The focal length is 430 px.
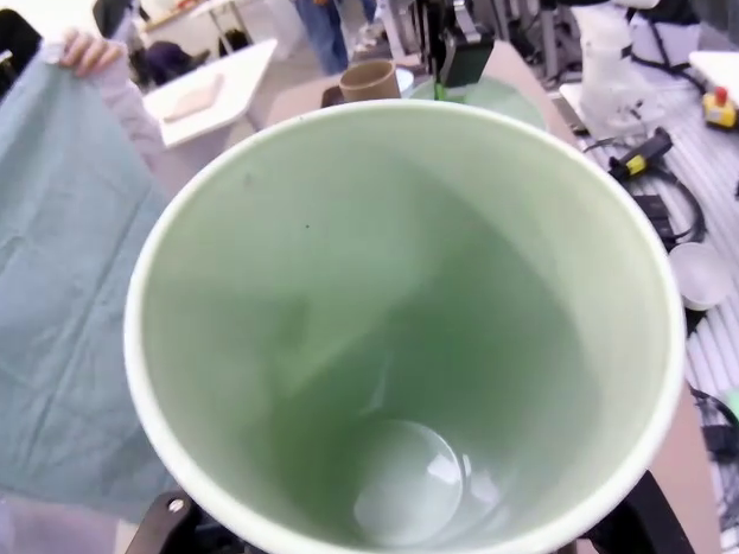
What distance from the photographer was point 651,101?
77.4 cm

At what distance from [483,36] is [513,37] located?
2549 millimetres

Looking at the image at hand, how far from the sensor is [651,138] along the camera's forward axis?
0.71 metres

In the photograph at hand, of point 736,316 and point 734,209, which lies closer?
point 736,316

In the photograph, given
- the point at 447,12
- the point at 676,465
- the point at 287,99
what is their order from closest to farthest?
the point at 447,12
the point at 676,465
the point at 287,99

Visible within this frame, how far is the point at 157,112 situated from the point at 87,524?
5.385 ft

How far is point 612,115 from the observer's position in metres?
0.80

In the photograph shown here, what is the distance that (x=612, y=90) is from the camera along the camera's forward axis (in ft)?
2.49

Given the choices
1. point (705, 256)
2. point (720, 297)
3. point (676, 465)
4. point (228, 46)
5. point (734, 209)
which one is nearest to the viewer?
point (676, 465)

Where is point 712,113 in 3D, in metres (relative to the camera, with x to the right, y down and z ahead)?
(0.791, -0.381, 0.717)

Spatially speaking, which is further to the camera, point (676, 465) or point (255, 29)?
point (255, 29)

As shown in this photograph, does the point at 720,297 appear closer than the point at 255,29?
Yes

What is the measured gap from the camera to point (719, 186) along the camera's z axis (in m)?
0.65

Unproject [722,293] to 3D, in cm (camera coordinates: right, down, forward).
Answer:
(51.9, 2.2, 48.2)

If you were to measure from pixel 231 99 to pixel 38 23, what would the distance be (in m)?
4.83

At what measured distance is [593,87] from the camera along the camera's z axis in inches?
31.42

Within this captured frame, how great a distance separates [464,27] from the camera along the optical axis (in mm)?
237

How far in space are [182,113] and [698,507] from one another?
1.51 metres

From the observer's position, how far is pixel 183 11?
3.41m

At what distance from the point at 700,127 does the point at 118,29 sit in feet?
17.95

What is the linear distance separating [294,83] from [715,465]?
3.53 metres

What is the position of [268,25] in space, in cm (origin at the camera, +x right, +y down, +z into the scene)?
(-95.9, -240.7, 357.4)

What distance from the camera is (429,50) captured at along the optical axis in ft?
0.99
